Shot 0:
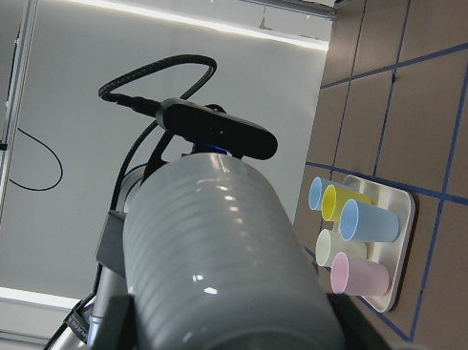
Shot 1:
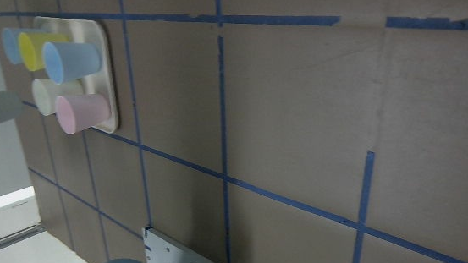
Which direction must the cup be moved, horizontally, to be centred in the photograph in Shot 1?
right
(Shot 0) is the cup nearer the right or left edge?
right
